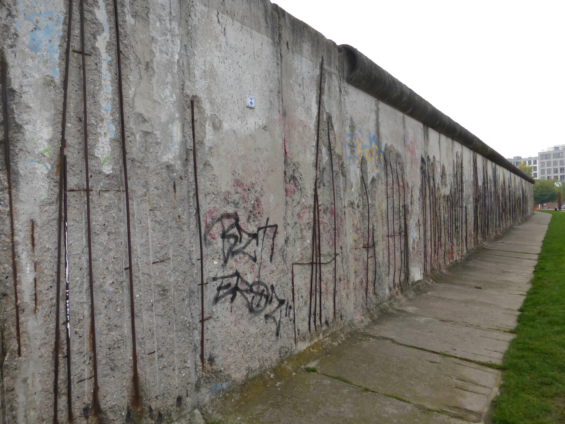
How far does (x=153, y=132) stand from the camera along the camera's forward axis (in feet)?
7.52

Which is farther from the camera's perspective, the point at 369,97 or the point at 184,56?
the point at 369,97

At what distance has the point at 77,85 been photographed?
1.95 m

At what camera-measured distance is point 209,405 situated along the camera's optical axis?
253cm

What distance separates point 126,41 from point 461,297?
207 inches

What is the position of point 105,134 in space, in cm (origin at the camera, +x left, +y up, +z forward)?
(91, 40, 205)

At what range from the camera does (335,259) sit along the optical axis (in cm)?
400

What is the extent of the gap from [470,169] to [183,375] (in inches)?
383

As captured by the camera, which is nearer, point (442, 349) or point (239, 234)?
point (239, 234)

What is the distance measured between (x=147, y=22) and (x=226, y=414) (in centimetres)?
240

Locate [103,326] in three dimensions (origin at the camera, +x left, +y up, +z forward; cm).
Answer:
(90, -58, 201)

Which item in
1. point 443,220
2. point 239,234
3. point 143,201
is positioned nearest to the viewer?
point 143,201

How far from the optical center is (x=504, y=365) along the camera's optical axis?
11.0ft

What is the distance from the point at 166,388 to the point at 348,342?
2076 mm

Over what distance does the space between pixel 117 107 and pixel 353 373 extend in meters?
2.56

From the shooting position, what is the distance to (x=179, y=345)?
240 cm

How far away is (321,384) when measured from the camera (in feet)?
9.82

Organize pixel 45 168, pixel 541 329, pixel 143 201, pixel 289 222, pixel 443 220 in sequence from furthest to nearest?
pixel 443 220 → pixel 541 329 → pixel 289 222 → pixel 143 201 → pixel 45 168

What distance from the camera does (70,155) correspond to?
6.28 feet

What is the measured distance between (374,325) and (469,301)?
72.7 inches

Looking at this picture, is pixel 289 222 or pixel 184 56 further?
pixel 289 222

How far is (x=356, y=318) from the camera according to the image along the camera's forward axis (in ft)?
14.1

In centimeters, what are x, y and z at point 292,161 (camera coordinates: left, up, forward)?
(-9, 44, 348)
